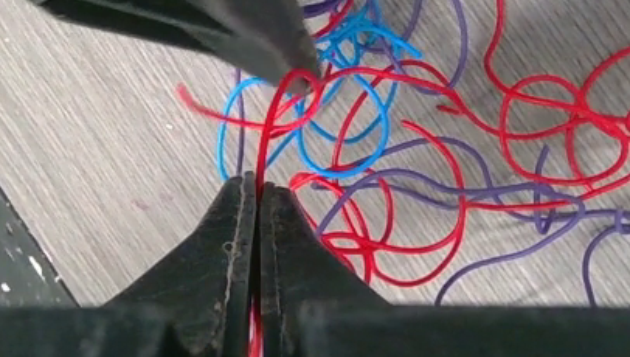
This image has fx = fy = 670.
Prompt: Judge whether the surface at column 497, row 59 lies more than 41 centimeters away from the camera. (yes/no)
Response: no

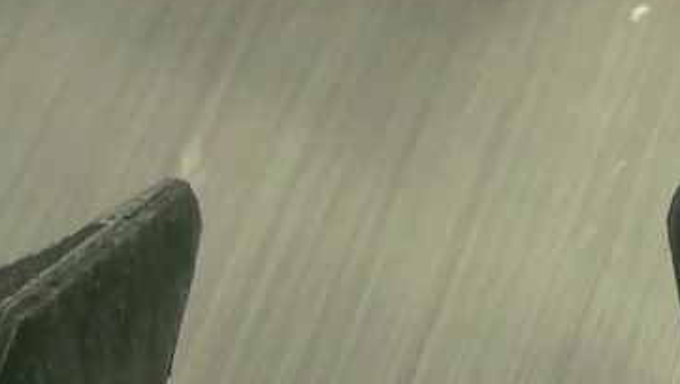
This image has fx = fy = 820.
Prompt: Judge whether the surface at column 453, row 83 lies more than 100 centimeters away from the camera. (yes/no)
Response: no

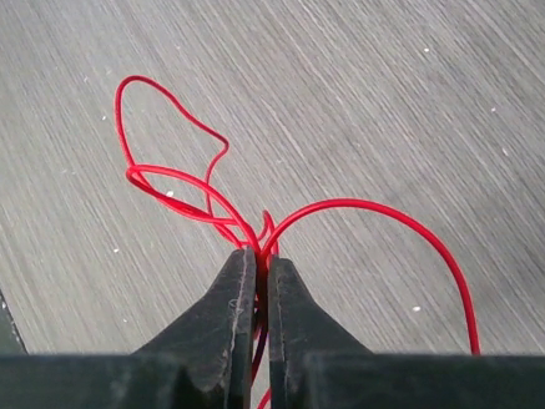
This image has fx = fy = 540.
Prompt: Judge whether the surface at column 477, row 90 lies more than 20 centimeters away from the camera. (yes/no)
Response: yes

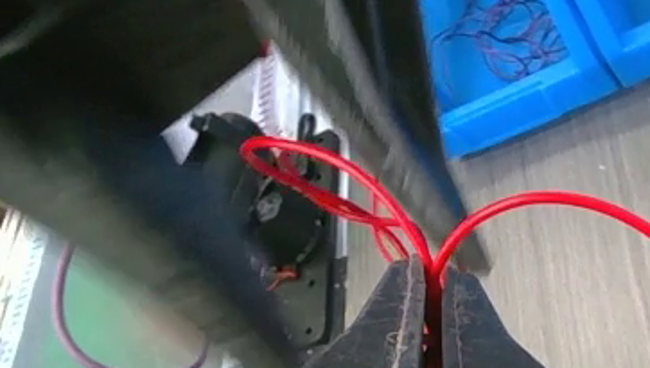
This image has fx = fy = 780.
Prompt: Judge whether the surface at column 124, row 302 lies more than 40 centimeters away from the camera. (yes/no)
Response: yes

